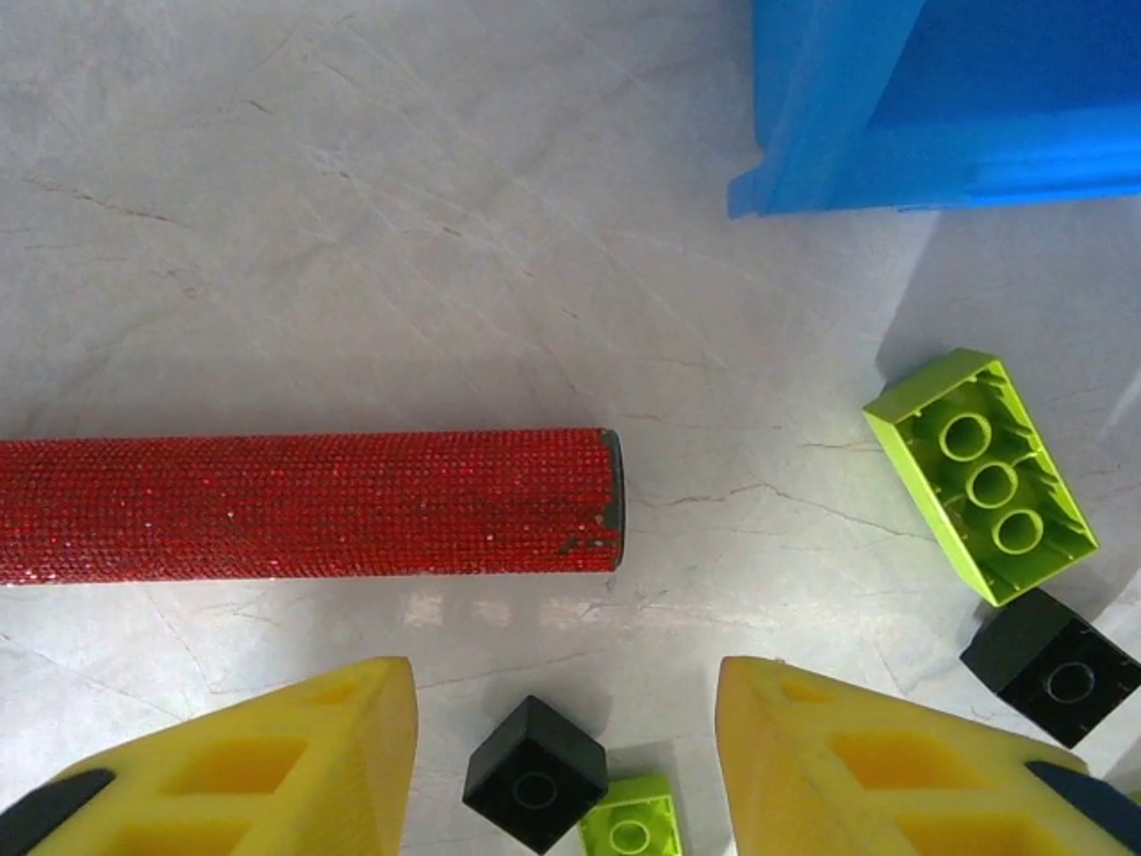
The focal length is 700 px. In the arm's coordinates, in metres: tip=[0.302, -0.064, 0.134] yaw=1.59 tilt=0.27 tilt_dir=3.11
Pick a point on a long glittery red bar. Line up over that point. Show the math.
Long glittery red bar: pixel (485, 500)
Going straight down, the gripper lands at: (558, 513)
Gap right in the picture: about -0.018 m
Gap up in the picture: about 0.003 m
Picture right, in the arm's axes = (cos(yaw), sin(yaw)) = (cos(1.59), sin(1.59)) = (-0.019, 1.000)
Picture up, in the arm's axes = (-sin(yaw), cos(yaw)) = (-1.000, -0.019)
Move = gap right * picture right + gap up * picture up = -0.018 * (-0.019, 1.000) + 0.003 * (-1.000, -0.019) = (-0.003, -0.018) m
Goal = tip + move = (0.302, -0.064) + (-0.003, -0.018) = (0.299, -0.082) m
Distance to move = sqrt((-0.003)^2 + (-0.018)^2) = 0.018 m
Lined up already (within 0.02 m)? 0.018 < 0.02, so yes
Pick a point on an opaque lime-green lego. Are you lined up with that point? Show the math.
Opaque lime-green lego: pixel (956, 432)
Going straight down, the gripper lands at: (558, 513)
Gap right in the picture: about 0.107 m
Gap up in the picture: about 0.015 m
Picture right, in the arm's axes = (cos(yaw), sin(yaw)) = (cos(1.59), sin(1.59)) = (-0.019, 1.000)
Picture up, in the arm's axes = (-sin(yaw), cos(yaw)) = (-1.000, -0.019)
Move = gap right * picture right + gap up * picture up = 0.107 * (-0.019, 1.000) + 0.015 * (-1.000, -0.019) = (-0.017, 0.107) m
Goal = tip + move = (0.302, -0.064) + (-0.017, 0.107) = (0.285, 0.043) m
Distance to move = sqrt((-0.017)^2 + 0.107^2) = 0.108 m
Lined up (within 0.02 m)? 0.108 >= 0.02, so no
